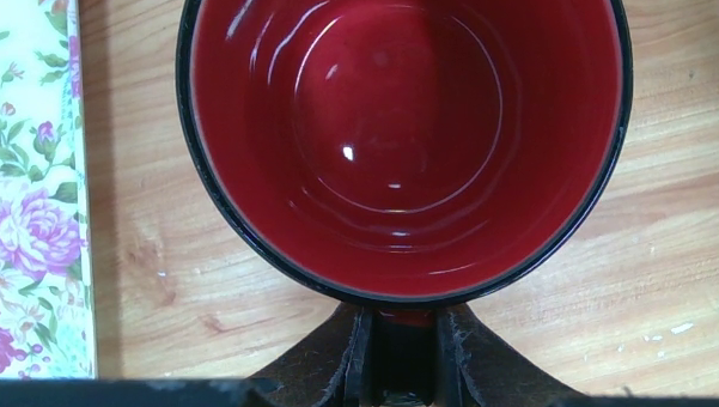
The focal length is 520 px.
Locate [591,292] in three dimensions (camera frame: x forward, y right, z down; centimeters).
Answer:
(19.5, 9.2, 3.5)

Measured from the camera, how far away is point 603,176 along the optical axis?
99 mm

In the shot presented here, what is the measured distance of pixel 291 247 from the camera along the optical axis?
10.9cm

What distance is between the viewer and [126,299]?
7.78 inches

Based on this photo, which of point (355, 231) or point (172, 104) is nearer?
point (355, 231)

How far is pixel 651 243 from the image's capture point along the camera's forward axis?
0.627 feet

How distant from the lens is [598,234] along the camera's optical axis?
19.1cm

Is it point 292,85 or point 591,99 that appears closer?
point 591,99

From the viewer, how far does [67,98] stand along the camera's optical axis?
18.4 cm

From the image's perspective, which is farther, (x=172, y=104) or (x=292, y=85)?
(x=172, y=104)

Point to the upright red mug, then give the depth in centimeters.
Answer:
[407,111], 15.1 centimeters

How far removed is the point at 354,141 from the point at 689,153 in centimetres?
13.1

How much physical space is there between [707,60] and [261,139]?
0.540ft

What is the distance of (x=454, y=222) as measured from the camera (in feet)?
0.453

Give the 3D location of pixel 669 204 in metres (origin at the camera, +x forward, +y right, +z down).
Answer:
(0.189, 0.120, 0.000)

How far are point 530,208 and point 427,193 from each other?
0.039 m

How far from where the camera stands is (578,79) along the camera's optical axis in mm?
108

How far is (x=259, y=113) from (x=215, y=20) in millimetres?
28
